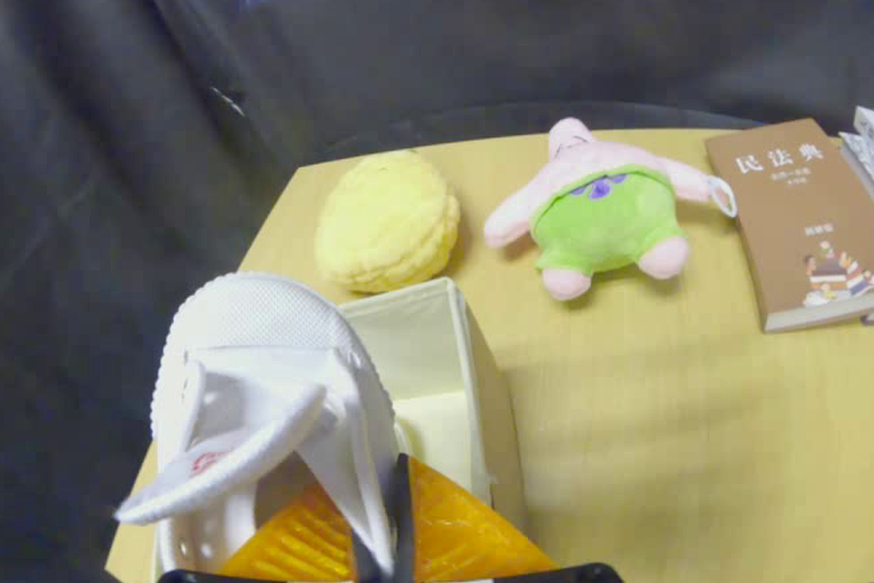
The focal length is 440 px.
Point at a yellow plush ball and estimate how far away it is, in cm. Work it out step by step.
Pixel: (393, 211)
Edge pixels: (318, 221), (459, 221)
Size in the image = 459 - 318 = 141 px
True size ~ 14.6 cm
Depth = focal length * true size / size in the image = 440 * 14.6 / 141 = 45.6 cm
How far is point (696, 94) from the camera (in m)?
0.514
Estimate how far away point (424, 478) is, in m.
0.127
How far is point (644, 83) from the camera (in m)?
0.544
